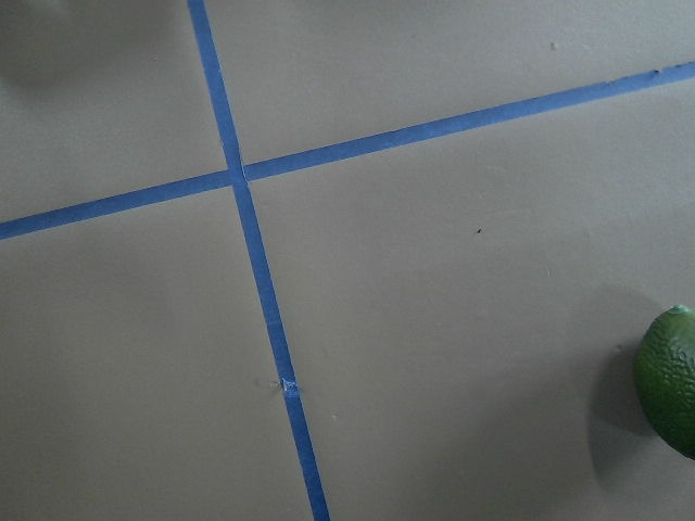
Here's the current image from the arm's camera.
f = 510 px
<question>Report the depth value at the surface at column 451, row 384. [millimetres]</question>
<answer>313 millimetres.</answer>
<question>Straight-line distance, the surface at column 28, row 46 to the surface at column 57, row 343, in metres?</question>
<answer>0.180 metres.</answer>
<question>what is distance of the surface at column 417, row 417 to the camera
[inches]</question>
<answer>12.3 inches.</answer>
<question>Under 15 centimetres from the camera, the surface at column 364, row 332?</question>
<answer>No.</answer>
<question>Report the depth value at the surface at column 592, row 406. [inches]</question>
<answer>12.4 inches.</answer>
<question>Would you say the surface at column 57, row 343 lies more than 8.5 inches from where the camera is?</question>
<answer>Yes.</answer>
